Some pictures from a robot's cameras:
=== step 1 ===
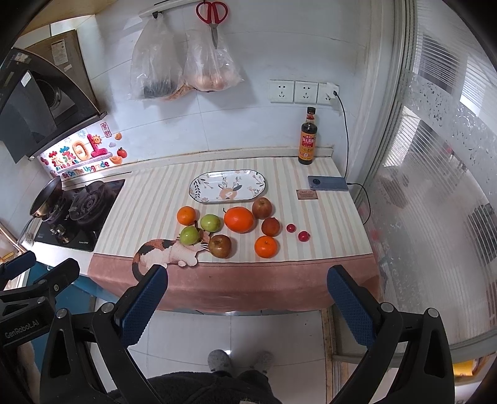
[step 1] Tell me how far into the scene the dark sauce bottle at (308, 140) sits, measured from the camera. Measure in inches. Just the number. 26.4
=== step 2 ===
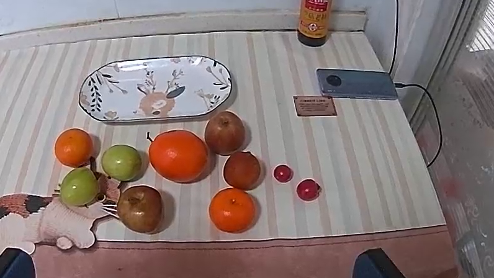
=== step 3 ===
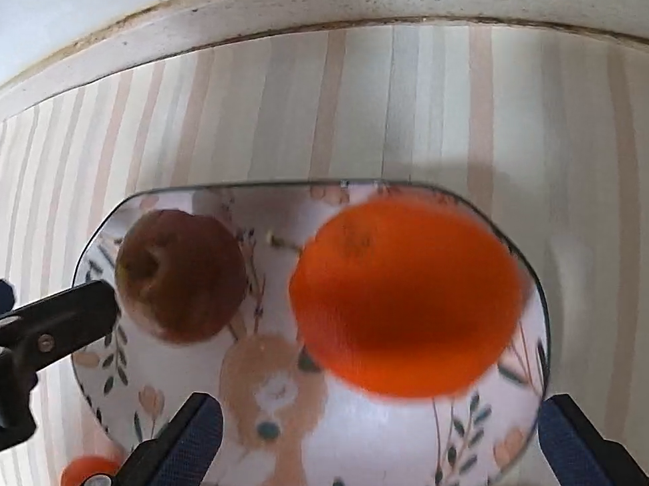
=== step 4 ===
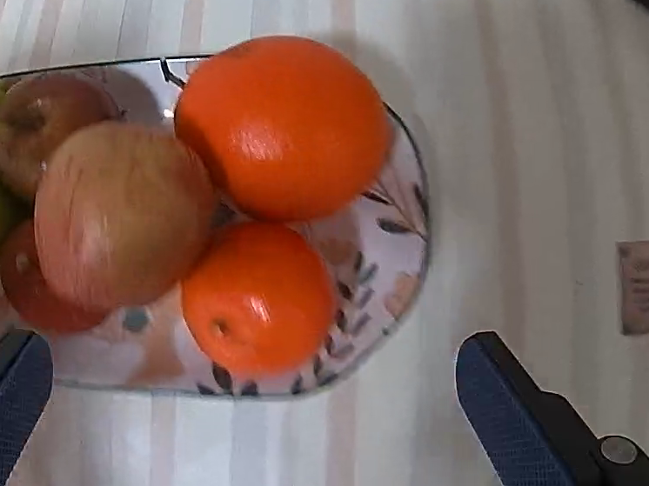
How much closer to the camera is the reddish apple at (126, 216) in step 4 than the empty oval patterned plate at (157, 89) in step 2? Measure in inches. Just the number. 20.8
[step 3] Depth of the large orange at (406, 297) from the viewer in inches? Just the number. 4.9
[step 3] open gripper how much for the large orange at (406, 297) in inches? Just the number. 3.0
